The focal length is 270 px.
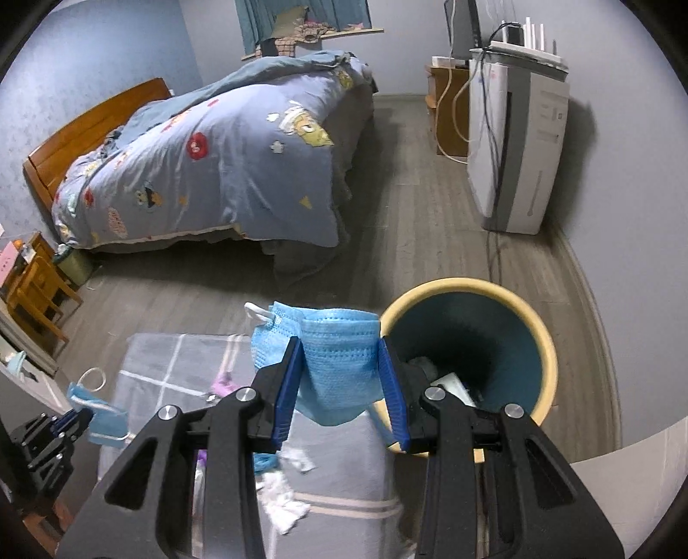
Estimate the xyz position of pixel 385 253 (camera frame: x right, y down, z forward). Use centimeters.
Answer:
(13.9, -8.5, 80.2)

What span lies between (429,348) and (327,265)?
44.9 cm

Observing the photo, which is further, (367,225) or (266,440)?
(367,225)

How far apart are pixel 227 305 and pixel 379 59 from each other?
2845mm

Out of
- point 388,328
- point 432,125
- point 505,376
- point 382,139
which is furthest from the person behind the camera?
point 382,139

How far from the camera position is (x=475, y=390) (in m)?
0.447

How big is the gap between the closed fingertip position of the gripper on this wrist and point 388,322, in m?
0.222

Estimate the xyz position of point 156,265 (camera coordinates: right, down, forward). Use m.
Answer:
(-0.838, -0.073, 0.990)

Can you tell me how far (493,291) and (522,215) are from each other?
58.8 cm

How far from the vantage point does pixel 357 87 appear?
1098 mm

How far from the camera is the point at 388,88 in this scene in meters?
2.312

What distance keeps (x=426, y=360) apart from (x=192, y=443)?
45.7 centimetres

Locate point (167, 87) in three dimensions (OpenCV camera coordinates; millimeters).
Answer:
(-1901, -2130, 1824)

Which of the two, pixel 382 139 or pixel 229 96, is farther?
pixel 382 139

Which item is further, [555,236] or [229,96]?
[555,236]

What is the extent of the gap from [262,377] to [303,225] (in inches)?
21.15

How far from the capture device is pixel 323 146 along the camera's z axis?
0.483 meters

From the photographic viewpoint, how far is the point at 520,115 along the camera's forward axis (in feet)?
1.579

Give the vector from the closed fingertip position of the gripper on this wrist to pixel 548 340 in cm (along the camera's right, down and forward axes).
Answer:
(28.1, 4.4, 14.0)

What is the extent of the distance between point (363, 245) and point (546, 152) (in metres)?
0.672

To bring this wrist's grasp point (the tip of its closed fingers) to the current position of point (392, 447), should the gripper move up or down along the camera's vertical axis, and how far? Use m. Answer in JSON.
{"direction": "down", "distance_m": 0.144}

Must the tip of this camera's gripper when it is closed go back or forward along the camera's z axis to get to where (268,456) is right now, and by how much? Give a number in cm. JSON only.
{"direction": "forward", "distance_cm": 12.6}

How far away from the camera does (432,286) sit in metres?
0.367

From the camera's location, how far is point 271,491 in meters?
0.234

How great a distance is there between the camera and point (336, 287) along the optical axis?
74.5 cm

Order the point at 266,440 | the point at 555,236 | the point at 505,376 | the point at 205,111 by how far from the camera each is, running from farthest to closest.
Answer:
the point at 555,236
the point at 205,111
the point at 505,376
the point at 266,440

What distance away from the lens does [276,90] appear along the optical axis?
0.516 m
